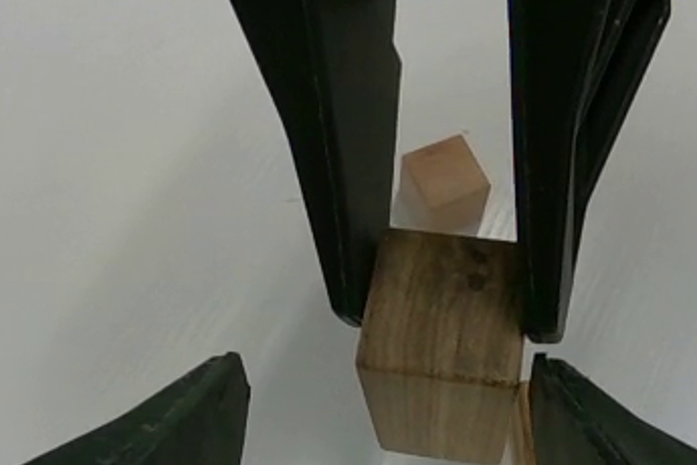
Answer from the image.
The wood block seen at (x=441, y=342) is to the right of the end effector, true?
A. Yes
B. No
A

